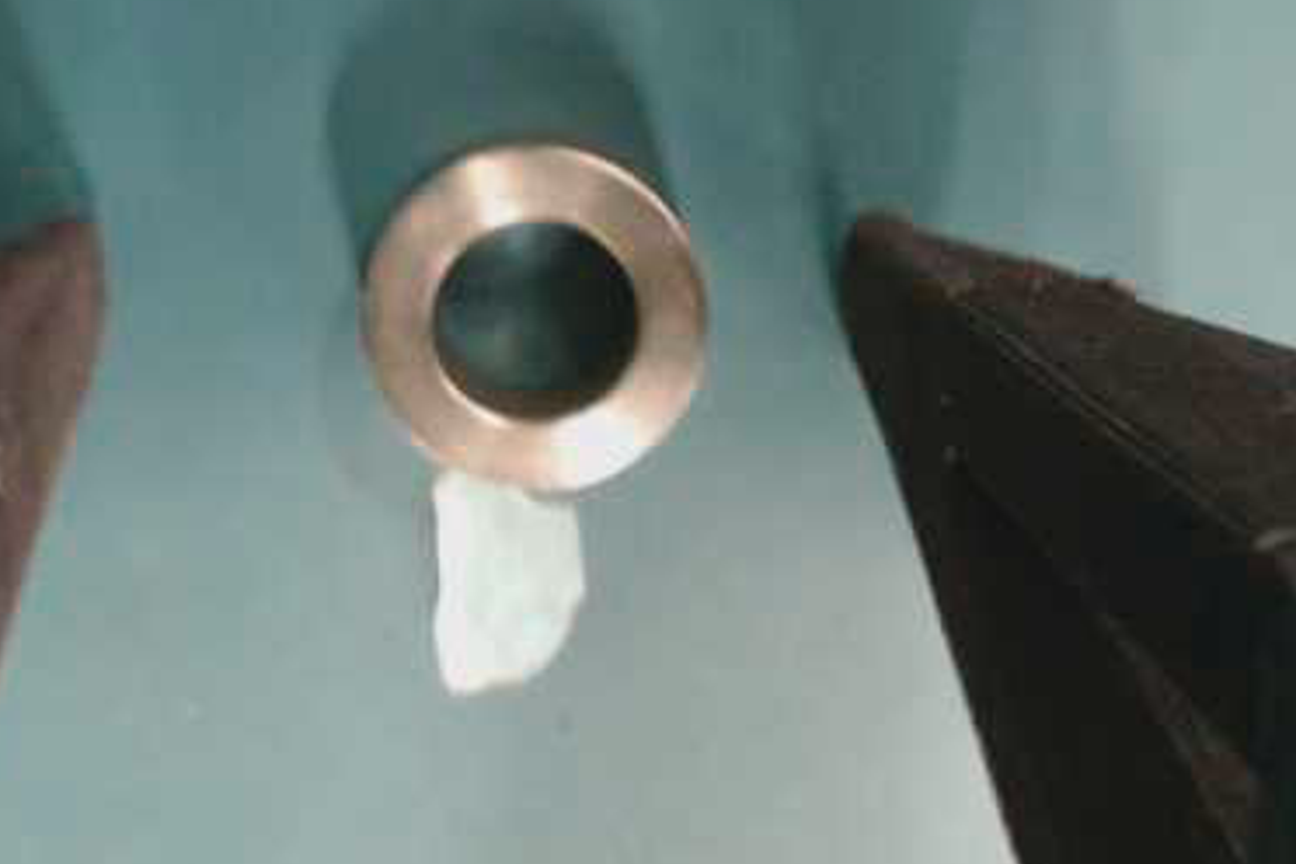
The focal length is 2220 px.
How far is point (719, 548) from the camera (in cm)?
15.5
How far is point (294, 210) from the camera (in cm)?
15.0
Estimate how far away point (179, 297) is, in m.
0.151
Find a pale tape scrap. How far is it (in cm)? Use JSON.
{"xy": [499, 580], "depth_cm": 15.5}
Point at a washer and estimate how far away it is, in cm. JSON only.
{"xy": [534, 311], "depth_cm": 15.1}
